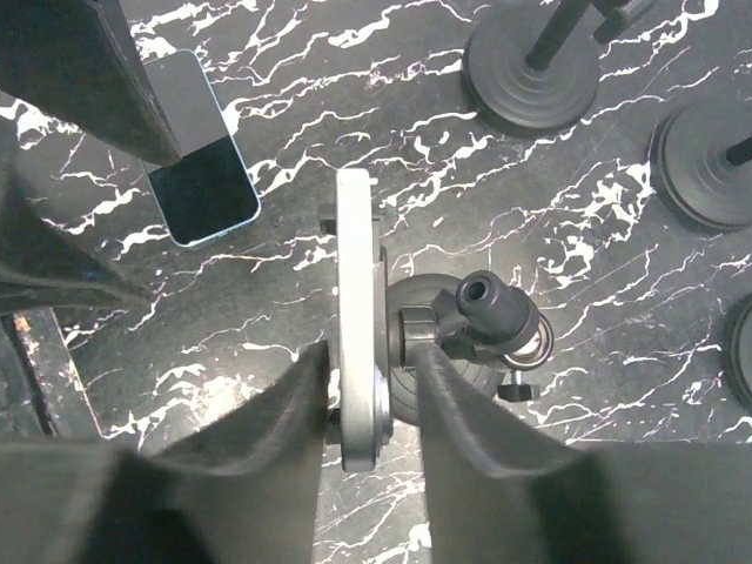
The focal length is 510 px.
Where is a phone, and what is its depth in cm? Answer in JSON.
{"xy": [203, 188], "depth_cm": 38.4}
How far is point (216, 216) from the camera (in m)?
0.383
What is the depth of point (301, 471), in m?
0.086
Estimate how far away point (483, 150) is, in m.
0.407
